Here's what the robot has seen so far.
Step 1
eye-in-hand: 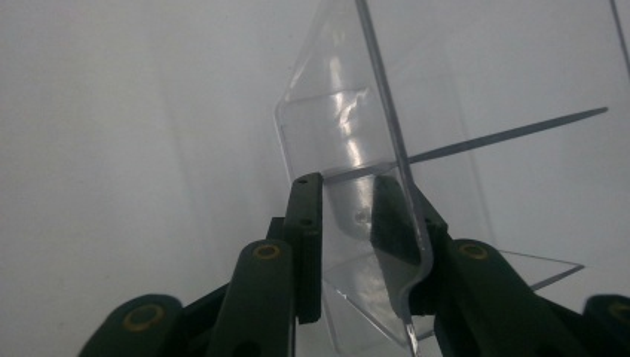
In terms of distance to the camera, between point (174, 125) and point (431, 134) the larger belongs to point (431, 134).
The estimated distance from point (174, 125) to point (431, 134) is 13.4cm.
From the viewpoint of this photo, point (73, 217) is 13.1cm away.
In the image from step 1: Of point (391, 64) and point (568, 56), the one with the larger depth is point (568, 56).
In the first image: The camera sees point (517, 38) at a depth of 20.5cm.
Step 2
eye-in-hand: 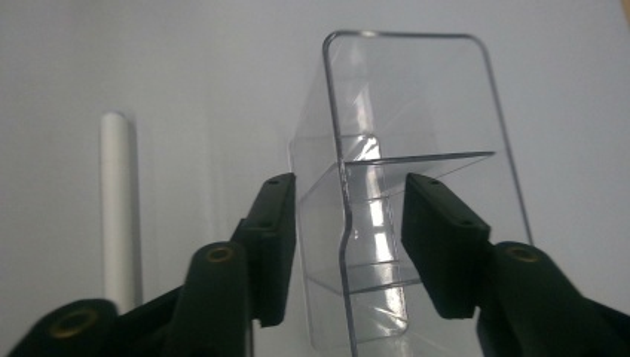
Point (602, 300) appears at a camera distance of 23.0cm.
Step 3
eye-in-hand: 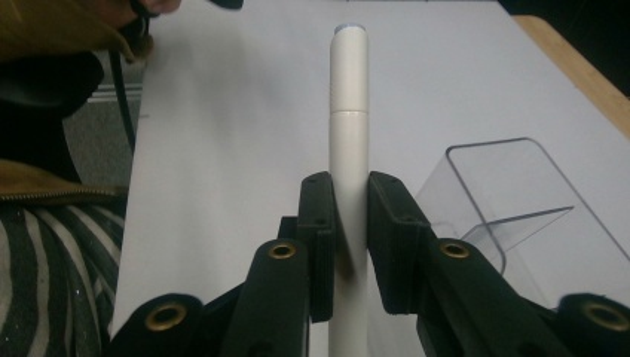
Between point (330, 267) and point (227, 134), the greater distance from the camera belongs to point (227, 134).
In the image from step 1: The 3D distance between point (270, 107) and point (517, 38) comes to 16.8cm.
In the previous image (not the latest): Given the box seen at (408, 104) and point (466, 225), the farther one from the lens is the box seen at (408, 104).
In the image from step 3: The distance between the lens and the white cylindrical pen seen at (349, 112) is 8.6cm.
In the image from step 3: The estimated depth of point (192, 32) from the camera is 36.4cm.
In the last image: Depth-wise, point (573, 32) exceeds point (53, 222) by 99.3cm.
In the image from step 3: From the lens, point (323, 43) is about 39.0cm away.
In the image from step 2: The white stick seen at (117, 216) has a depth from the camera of 16.4cm.
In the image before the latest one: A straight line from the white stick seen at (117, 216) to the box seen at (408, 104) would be 19.5cm long.
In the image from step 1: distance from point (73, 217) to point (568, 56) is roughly 29.9cm
